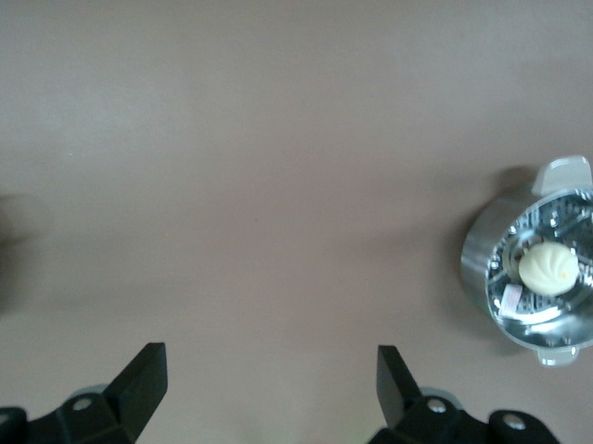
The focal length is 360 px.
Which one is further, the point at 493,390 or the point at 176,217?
the point at 493,390

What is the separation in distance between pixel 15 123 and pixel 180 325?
37.2 centimetres

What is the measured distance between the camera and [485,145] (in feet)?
1.692

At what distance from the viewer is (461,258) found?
0.550m

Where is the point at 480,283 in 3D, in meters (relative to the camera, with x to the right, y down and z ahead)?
(0.257, 0.085, 0.504)

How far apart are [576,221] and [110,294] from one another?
0.725m

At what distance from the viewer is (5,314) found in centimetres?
56.2

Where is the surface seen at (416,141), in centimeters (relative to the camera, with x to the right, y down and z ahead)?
(16.8, -11.7, 51.1)

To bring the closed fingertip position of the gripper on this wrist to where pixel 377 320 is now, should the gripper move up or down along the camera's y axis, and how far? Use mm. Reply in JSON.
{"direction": "down", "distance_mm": 99}

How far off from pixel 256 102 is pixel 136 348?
0.436 meters

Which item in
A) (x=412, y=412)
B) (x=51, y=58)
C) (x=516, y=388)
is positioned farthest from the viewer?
(x=516, y=388)

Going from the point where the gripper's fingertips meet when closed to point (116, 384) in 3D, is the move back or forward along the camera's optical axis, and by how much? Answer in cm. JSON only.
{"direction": "back", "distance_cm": 4.7}

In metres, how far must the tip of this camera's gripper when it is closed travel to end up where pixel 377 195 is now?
0.401

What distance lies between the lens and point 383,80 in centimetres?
48.8

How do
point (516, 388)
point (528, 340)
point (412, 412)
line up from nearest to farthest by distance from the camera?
1. point (412, 412)
2. point (528, 340)
3. point (516, 388)

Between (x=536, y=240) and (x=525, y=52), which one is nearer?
(x=525, y=52)

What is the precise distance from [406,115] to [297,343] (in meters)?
0.392

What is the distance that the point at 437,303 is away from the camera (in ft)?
1.901

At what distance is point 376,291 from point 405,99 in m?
0.292

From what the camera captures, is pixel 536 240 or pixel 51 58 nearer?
pixel 51 58

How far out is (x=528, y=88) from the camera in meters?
0.497

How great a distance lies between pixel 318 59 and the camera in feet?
1.572

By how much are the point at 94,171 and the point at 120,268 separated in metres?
0.150

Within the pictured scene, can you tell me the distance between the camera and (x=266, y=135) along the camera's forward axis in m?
0.503

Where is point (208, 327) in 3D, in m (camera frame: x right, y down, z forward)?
(-0.147, 0.169, 0.578)

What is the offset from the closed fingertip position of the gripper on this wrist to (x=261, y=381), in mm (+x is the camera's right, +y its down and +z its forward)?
(-52, 210, 444)

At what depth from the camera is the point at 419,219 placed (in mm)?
541
